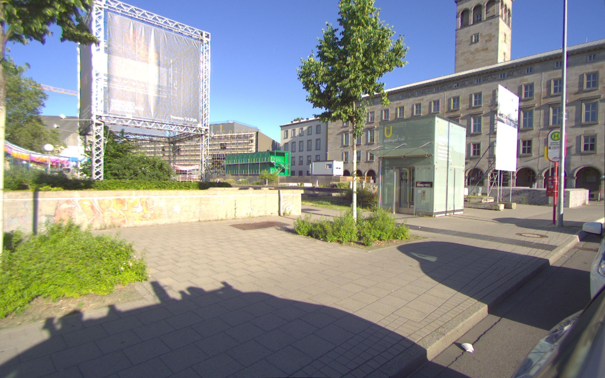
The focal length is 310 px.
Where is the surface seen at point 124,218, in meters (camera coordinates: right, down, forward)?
(-4.53, 0.83, 8.12)

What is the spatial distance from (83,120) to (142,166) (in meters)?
3.82

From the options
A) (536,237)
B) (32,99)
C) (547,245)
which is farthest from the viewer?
(32,99)

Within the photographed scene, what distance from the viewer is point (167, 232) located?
742cm

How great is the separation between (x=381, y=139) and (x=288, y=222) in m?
7.82

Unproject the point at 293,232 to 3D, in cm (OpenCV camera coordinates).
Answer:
(-14, 117, 804)

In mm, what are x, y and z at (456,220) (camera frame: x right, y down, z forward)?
(5876, 1271, 11614)

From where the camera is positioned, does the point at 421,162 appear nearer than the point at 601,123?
Yes

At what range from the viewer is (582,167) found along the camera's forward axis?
4312 cm

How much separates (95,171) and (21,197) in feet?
28.1

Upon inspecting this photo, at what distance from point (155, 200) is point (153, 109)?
7.82 metres

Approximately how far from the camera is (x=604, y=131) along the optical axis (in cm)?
4151

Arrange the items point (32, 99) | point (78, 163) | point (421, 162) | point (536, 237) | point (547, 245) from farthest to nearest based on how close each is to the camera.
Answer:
point (32, 99)
point (78, 163)
point (421, 162)
point (536, 237)
point (547, 245)

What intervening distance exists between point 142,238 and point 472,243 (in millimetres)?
7514

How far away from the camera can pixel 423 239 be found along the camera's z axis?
7.84 m

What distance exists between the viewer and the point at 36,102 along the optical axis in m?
59.9

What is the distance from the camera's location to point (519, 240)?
7.90m

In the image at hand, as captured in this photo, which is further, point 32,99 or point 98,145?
point 32,99

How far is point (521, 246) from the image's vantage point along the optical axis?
714 centimetres

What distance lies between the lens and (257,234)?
7.54 metres

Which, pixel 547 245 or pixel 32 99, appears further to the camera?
pixel 32 99

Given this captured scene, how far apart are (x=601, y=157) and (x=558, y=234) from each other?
46662 mm

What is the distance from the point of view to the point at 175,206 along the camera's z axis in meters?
8.95
